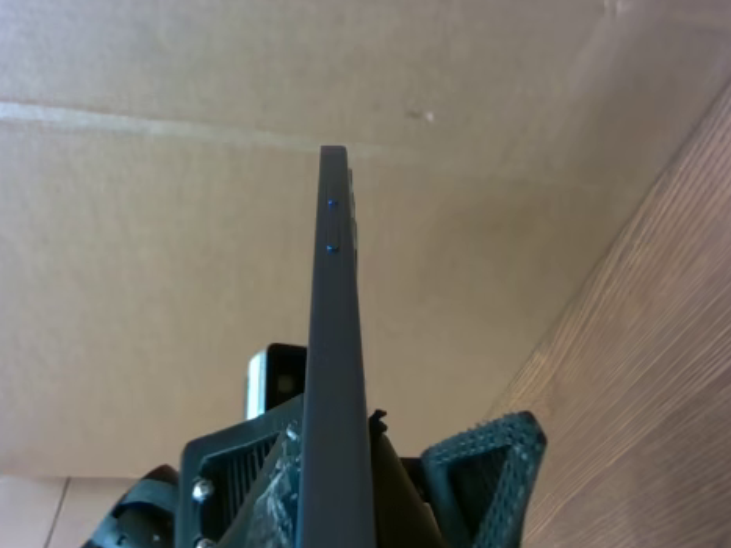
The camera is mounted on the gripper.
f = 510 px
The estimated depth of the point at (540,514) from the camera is 62.4 centimetres.
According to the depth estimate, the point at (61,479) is 90.2 centimetres from the camera.
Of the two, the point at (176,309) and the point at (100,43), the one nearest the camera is the point at (100,43).
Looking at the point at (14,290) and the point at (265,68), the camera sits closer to the point at (265,68).
